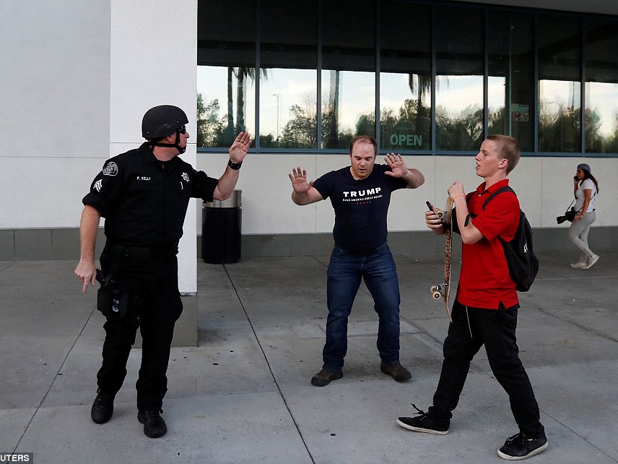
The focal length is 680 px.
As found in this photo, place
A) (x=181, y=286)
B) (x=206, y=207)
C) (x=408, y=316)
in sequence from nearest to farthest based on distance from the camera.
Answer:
(x=181, y=286) → (x=408, y=316) → (x=206, y=207)

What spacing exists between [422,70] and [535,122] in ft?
8.15

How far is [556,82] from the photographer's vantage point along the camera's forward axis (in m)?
13.2

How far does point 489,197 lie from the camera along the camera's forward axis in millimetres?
3801

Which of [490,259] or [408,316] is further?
[408,316]

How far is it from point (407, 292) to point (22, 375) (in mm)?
4957

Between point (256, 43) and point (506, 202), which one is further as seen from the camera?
point (256, 43)

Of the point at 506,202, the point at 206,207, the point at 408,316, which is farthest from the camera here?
the point at 206,207

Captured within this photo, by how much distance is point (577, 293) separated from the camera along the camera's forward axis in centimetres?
858

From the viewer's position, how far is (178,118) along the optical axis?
4185 millimetres

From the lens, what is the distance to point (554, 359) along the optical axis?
5.68 meters

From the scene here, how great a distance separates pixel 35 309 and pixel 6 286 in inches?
65.4

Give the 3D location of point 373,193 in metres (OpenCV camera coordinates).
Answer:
(0.48, -0.29, 5.00)

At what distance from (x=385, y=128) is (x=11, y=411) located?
30.0 feet

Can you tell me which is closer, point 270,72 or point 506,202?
point 506,202

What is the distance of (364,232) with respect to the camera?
5.00 meters

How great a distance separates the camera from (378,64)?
12188mm

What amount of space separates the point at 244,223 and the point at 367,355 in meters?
6.18

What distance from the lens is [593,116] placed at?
1340 cm

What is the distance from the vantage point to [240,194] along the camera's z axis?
11.1m

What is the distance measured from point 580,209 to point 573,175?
293 cm

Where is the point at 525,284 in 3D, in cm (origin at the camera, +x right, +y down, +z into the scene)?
(122, 30, 380)

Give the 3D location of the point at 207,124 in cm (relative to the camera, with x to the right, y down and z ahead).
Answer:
(-175, -185, 1171)
